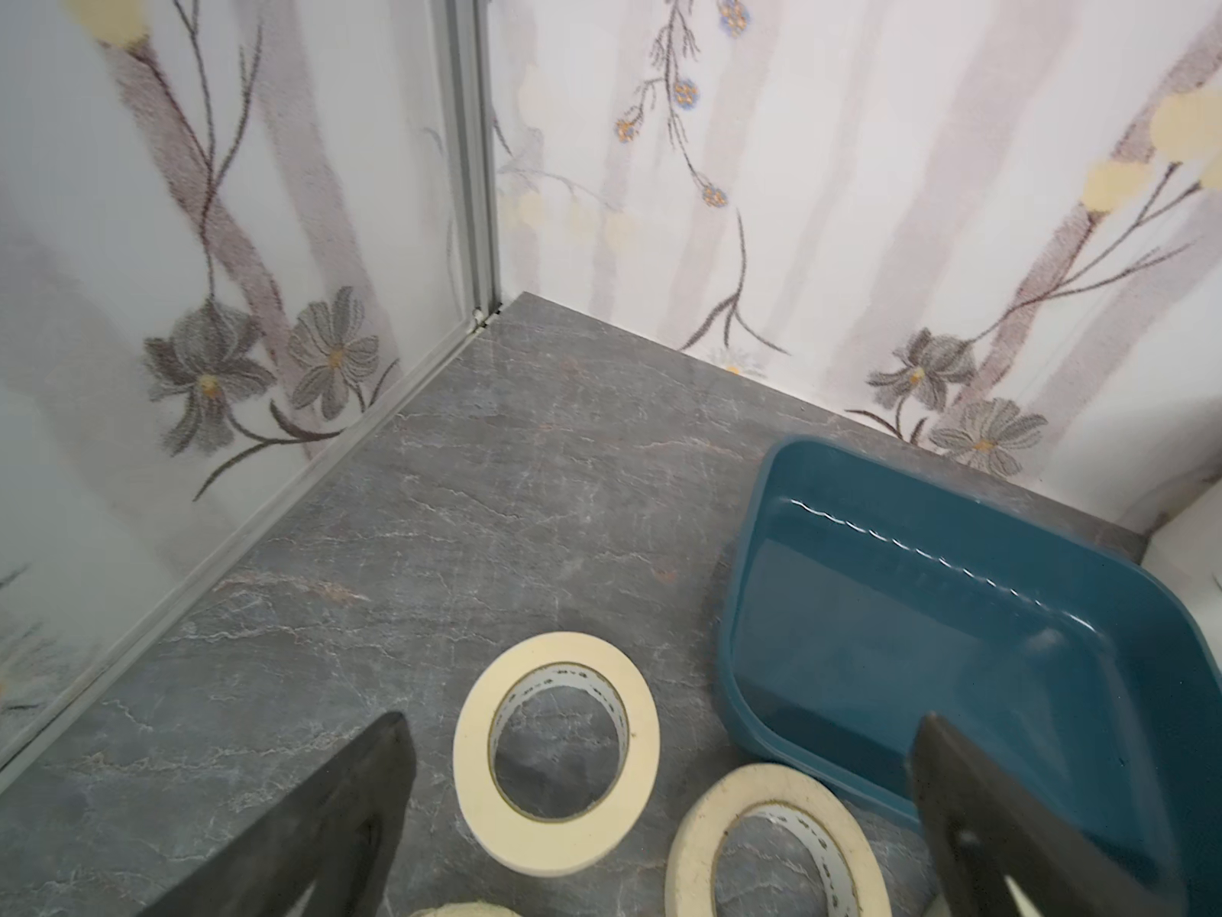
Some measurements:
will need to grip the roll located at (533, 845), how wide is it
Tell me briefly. Around 11.4 cm, I'd say.
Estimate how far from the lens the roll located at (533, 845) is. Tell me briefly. Roughly 26.0 cm.
